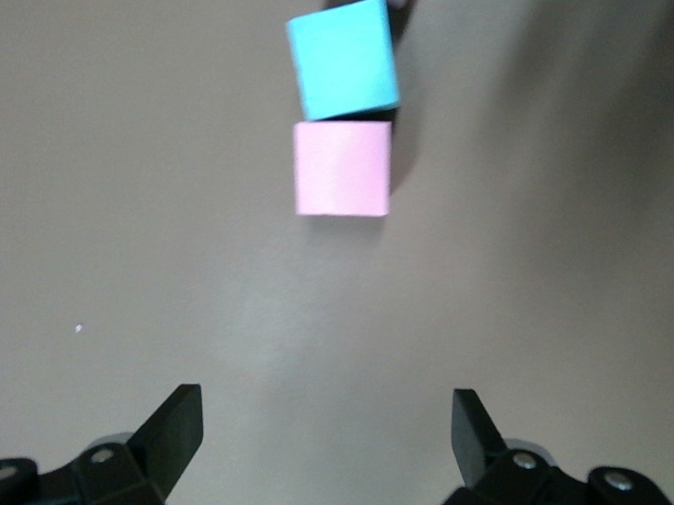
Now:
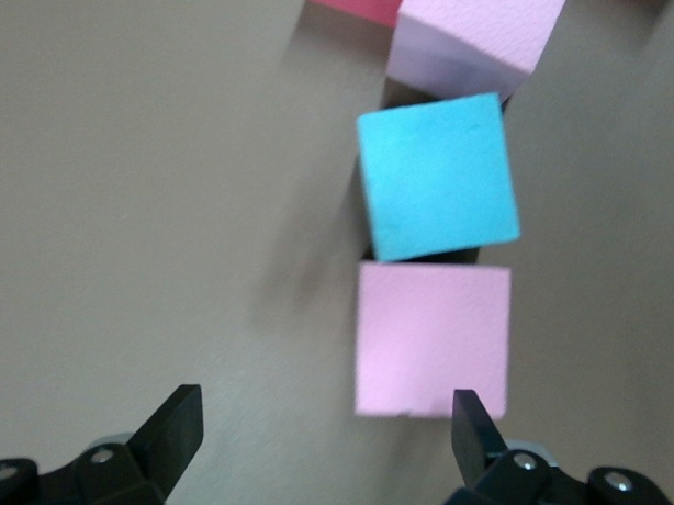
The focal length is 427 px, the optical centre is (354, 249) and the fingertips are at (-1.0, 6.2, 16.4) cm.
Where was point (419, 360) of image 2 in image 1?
[333, 182]
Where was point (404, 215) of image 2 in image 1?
[323, 88]
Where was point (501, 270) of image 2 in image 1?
[383, 124]
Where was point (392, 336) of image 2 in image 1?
[316, 168]
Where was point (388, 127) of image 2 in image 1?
[310, 26]
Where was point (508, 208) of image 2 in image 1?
[390, 81]
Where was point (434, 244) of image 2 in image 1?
[342, 107]
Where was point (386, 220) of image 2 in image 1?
[312, 92]
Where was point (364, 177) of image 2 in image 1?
[296, 64]
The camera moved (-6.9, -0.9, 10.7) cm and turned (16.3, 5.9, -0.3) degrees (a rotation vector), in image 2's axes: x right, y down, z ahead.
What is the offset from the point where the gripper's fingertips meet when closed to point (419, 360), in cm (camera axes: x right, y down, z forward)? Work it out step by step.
Match in image 1: (333, 182)
Lens distortion: small
With the camera's turn undone = (333, 182) rotated by (-16.3, -5.9, 0.3) degrees = (288, 304)
Shift in x = 288 - 419 = -131 px
Pixels from centre = 288 - 354 = -66 px
Depth = (focal length * move right - pixels from centre * move ahead) / shift = (427 * (-6.9) - (-66) * 10.7) / (-131) = (-2946.3 - (-706.2)) / (-131) = -2240.1 / (-131) = 17.1 cm
Right of the camera = (x - centre x) * depth / focal length = (419 - 354) * 17.1 / 427 = 2.6 cm
Down from the camera = (y - centre y) * depth / focal length = (360 - 249) * 17.1 / 427 = 4.4 cm
Offset = (right, down, depth) - fingertips = (2.6, 4.4, 17.1) - (-1.0, 6.2, 16.4) = (3.6, -1.8, 0.7) cm
Between the fingers? maybe
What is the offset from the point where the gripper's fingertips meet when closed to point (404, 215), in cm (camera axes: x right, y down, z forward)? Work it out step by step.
Match in image 1: (323, 88)
Lens distortion: small
With the camera's turn undone = (323, 88) rotated by (-16.3, -5.9, 0.3) degrees = (282, 215)
Shift in x = 282 - 404 = -122 px
Pixels from centre = 282 - 354 = -72 px
Depth = (focal length * move right - pixels from centre * move ahead) / shift = (427 * (-6.9) - (-72) * 10.7) / (-122) = (-2946.3 - (-770.4)) / (-122) = -2175.9 / (-122) = 17.8 cm
Right of the camera = (x - centre x) * depth / focal length = (404 - 354) * 17.8 / 427 = 2.1 cm
Down from the camera = (y - centre y) * depth / focal length = (215 - 249) * 17.8 / 427 = -1.4 cm
Offset = (right, down, depth) - fingertips = (2.1, -1.4, 17.8) - (-1.0, 6.2, 16.4) = (3.1, -7.6, 1.4) cm
Between the fingers? no
